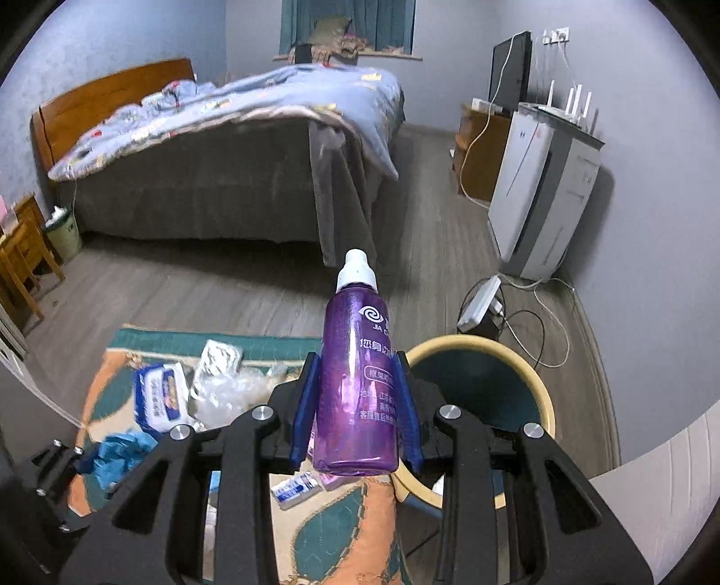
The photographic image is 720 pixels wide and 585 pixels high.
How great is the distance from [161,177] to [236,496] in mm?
1025

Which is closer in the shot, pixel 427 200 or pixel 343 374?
pixel 343 374

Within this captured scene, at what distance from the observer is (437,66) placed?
2.032 meters

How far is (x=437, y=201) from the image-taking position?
131.0 centimetres

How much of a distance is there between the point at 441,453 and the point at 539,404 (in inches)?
14.63

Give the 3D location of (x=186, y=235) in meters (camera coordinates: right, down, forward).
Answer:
(-0.609, -0.213, 0.846)

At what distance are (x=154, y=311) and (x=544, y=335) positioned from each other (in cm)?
126.7

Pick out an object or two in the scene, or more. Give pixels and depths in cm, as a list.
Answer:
- yellow-rimmed bin [486,356]: 38.9 cm
- wipes pack [160,398]: 27.7 cm
- purple bottle [358,383]: 10.1 cm

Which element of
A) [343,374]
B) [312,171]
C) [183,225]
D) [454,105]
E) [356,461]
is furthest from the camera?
[454,105]

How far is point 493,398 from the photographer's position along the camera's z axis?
41.1 cm

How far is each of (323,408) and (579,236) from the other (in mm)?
1087

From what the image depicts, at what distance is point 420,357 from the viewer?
37.5 cm

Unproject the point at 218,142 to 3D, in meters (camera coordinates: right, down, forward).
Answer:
(-0.389, -0.428, 0.626)

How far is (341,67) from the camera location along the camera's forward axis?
4.797 ft

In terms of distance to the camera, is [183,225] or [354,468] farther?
[183,225]

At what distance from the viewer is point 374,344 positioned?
0.113m

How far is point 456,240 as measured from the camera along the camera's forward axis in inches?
41.87

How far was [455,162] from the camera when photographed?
1520mm
